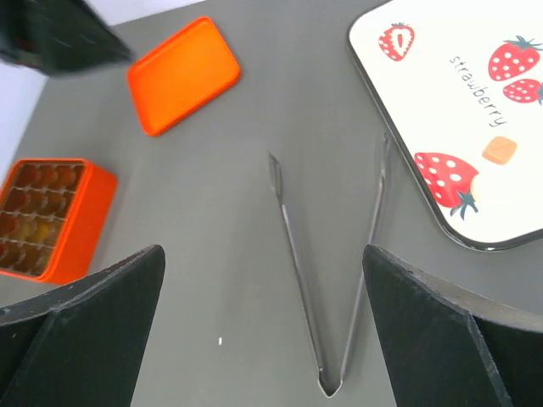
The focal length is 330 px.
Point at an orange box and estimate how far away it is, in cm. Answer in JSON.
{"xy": [55, 199], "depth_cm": 51.2}
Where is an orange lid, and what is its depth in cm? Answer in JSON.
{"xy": [185, 72], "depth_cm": 56.6}
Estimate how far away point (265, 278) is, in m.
0.385
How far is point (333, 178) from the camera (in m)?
0.399
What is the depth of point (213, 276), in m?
0.411
